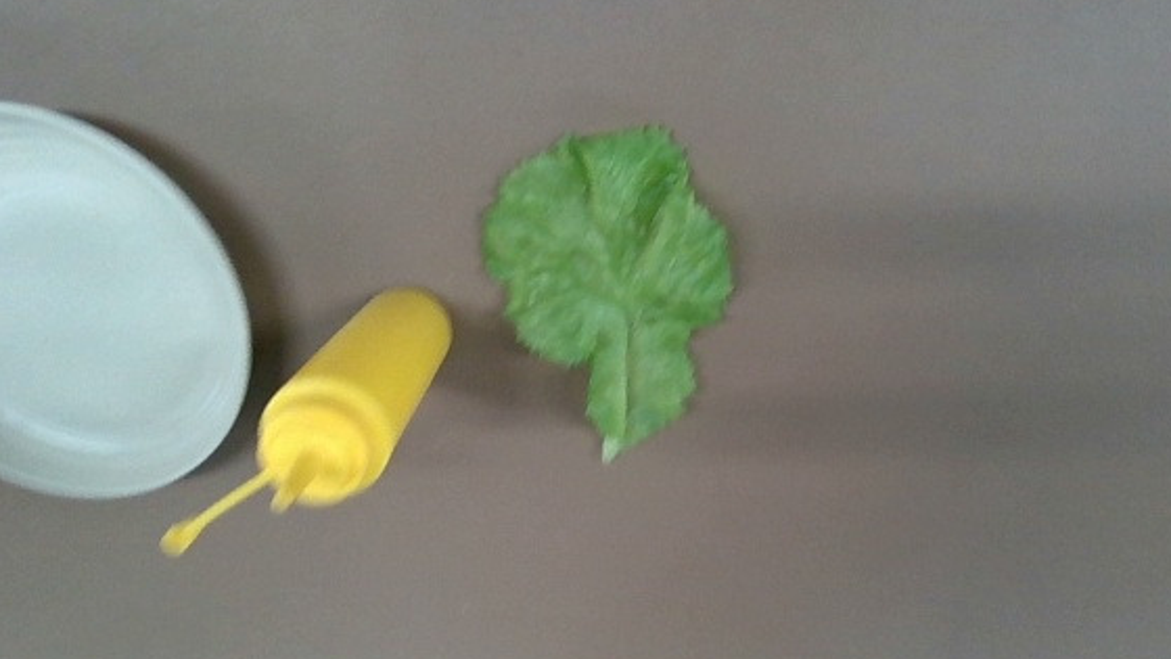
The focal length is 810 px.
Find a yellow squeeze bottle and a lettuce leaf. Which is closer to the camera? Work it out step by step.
Yellow squeeze bottle: at (329, 432), depth ≈ 27.9 cm
Lettuce leaf: at (607, 254), depth ≈ 39.1 cm
Depths: 27.9 < 39.1
Answer: yellow squeeze bottle
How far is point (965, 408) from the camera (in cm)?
43.6
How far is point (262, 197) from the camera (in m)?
0.394
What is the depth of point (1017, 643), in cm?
50.0
